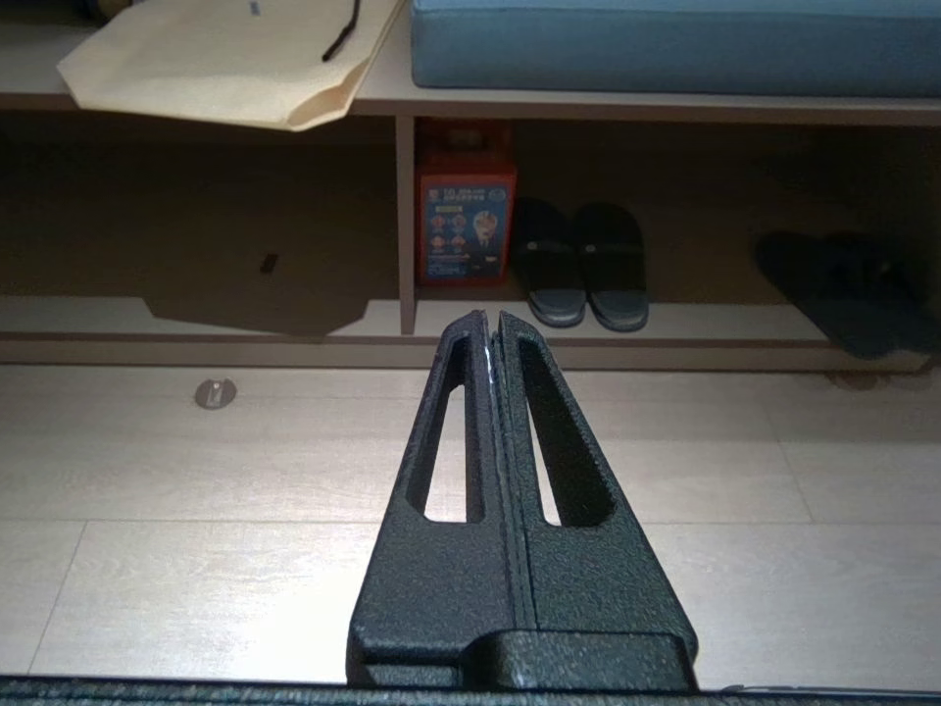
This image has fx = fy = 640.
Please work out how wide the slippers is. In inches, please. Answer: around 10.3 inches
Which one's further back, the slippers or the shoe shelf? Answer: the slippers
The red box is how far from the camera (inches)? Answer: around 34.9 inches
